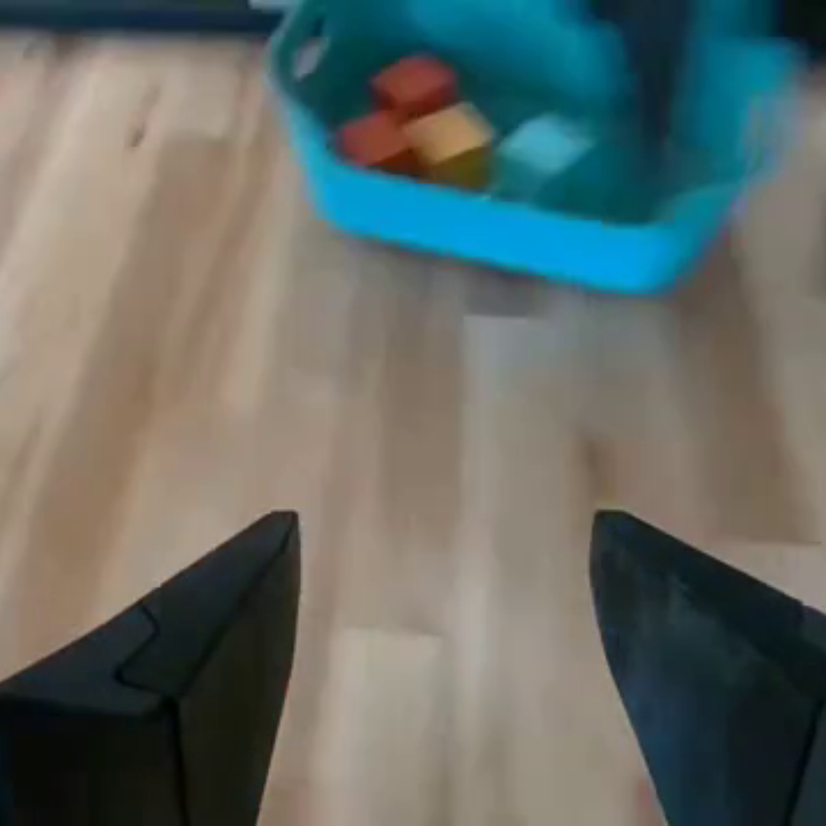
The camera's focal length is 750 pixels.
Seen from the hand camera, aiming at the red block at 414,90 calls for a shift up.
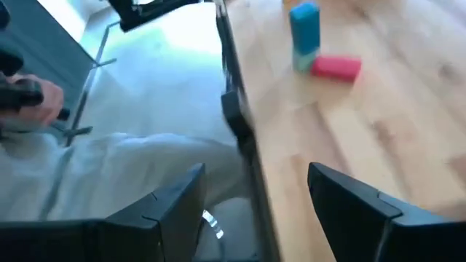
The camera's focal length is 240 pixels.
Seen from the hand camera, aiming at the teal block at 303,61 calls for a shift up.
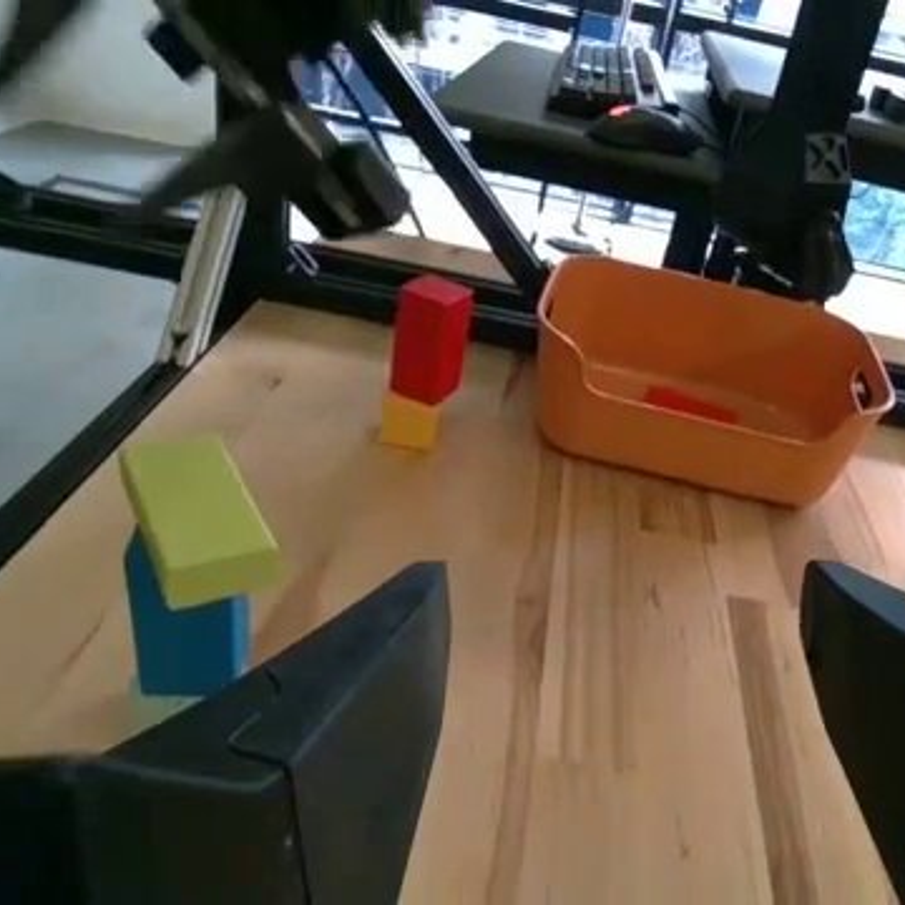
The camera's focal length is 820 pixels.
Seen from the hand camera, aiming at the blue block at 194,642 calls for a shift down.
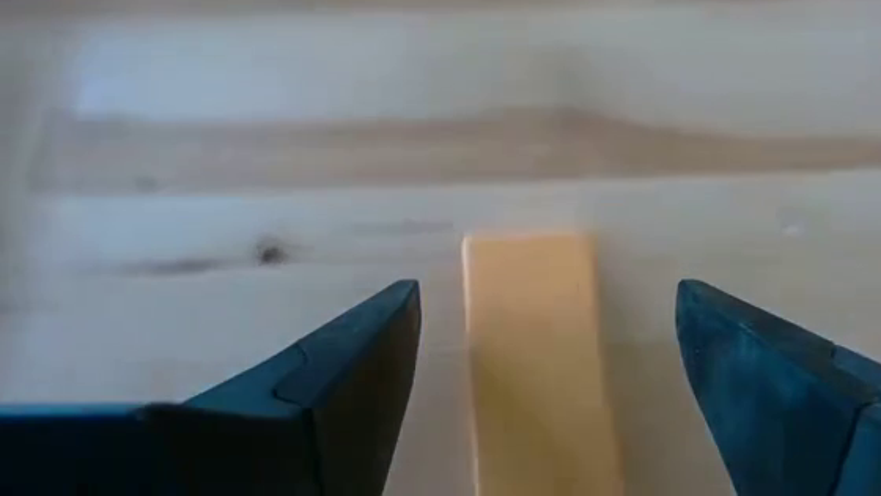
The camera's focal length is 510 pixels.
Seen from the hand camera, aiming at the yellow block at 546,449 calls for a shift down.
